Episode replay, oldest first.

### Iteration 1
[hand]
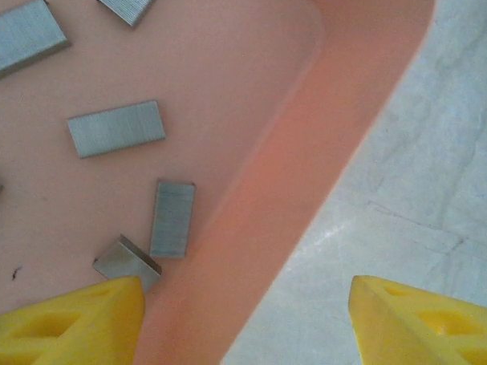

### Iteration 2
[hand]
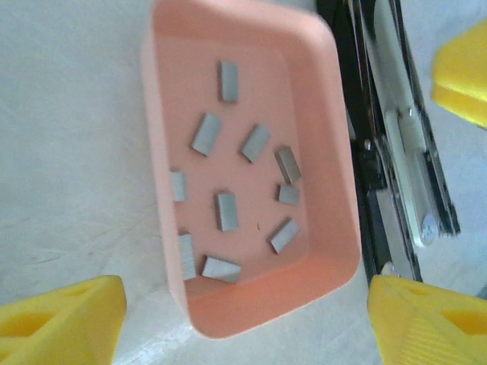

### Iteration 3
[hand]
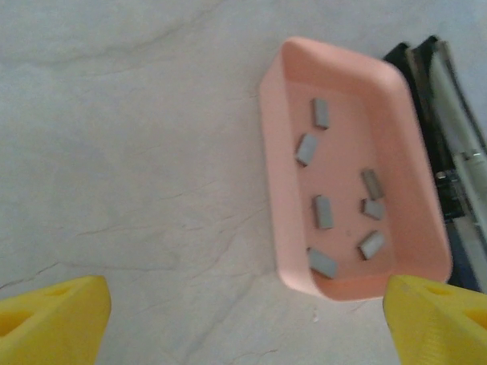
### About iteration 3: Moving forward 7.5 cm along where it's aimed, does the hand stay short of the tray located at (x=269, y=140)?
Yes

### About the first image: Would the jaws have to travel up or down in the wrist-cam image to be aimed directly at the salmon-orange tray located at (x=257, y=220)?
Move the hand up.

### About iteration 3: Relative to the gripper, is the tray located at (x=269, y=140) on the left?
No

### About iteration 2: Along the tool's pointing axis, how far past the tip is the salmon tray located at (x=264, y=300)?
7.1 cm along the approach axis.

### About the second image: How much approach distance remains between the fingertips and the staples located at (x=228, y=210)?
It's 10.7 cm.

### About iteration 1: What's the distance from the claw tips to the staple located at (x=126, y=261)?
4.4 cm, roughly.

